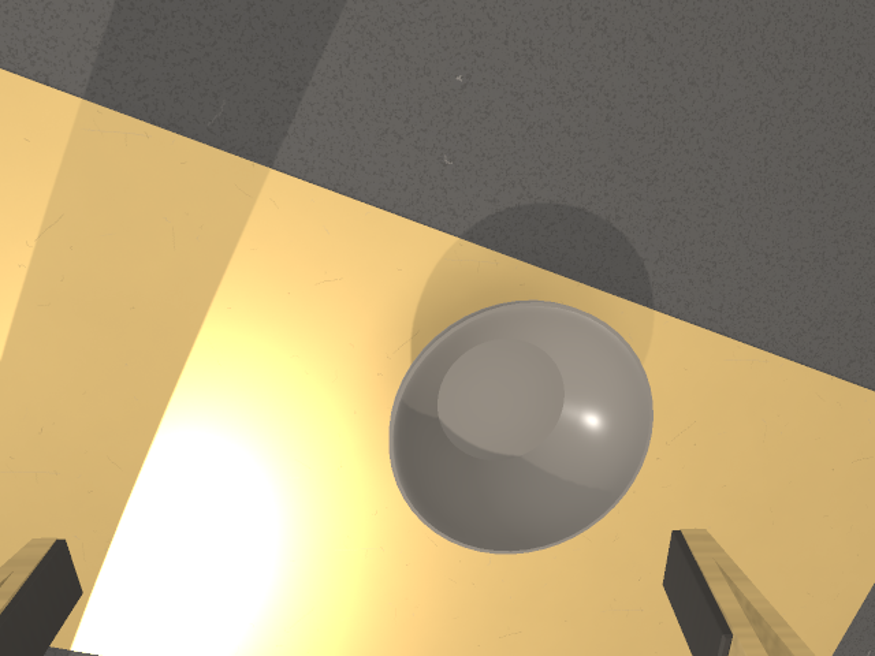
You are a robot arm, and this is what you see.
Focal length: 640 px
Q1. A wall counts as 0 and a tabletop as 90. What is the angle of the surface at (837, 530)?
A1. about 90°

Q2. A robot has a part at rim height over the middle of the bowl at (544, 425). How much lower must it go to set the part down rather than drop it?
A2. about 2 in

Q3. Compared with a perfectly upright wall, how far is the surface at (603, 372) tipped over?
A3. about 38°

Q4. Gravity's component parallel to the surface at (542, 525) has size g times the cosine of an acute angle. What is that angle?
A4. about 21°

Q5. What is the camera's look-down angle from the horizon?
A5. about 72°

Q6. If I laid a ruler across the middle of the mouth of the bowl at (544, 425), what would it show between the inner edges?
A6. about 5 in

